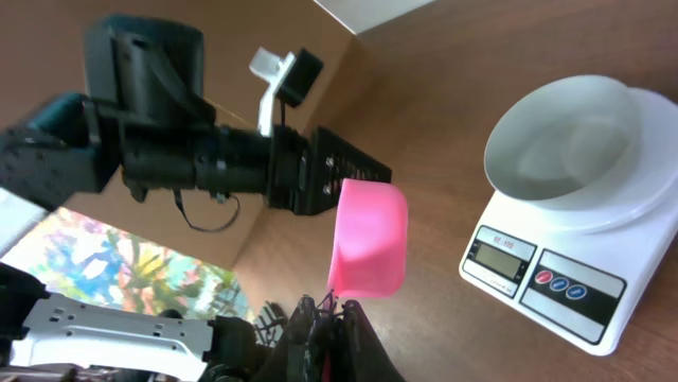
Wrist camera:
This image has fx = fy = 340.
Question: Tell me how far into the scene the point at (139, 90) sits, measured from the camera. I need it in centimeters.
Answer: It's about 23.0 cm away.

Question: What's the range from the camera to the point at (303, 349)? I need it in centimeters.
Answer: Around 6.5 cm.

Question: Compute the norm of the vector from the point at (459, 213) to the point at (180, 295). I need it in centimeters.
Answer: It comes to 265.9 cm.

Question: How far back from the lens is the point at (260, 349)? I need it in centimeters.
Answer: That's 48.5 cm.

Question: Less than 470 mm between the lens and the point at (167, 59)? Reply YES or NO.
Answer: YES

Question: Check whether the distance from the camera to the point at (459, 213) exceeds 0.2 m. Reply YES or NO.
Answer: YES

